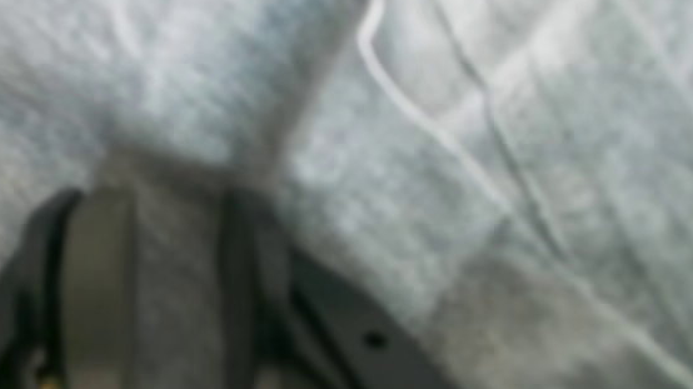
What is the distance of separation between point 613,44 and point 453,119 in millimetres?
22

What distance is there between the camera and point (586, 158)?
10.5 centimetres

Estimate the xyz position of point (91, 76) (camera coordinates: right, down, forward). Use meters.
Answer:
(-0.041, -0.019, 0.107)

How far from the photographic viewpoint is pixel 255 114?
0.351 feet

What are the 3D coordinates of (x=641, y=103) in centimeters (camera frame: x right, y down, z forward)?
(3.8, -1.1, 10.6)

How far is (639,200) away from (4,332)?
0.282 ft

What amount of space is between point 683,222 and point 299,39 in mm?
57

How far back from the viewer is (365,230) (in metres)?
0.10

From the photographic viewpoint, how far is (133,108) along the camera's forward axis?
10.8cm

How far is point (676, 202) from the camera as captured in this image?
0.10 m

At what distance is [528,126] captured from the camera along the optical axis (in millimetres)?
105

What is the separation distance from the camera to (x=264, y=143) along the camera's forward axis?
107mm

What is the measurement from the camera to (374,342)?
86 mm

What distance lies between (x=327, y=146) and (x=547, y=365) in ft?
0.14

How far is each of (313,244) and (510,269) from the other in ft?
0.09

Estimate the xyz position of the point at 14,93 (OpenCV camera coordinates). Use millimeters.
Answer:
(-55, -18, 108)

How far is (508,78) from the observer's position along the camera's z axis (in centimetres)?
10.5

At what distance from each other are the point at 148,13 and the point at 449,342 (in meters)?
0.07
